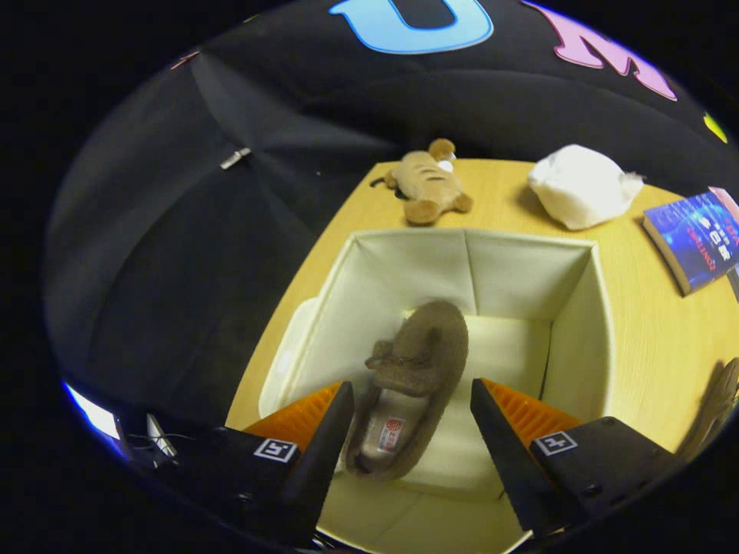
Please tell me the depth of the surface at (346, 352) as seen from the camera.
Maybe 20.4 centimeters.
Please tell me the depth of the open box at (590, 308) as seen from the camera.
Maybe 12.1 centimeters.
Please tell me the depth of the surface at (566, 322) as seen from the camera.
Maybe 17.3 centimeters.
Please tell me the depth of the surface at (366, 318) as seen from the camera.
Maybe 23.3 centimeters.
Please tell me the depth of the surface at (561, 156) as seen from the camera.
Maybe 24.9 centimeters.
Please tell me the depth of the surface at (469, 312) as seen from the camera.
Maybe 26.8 centimeters.
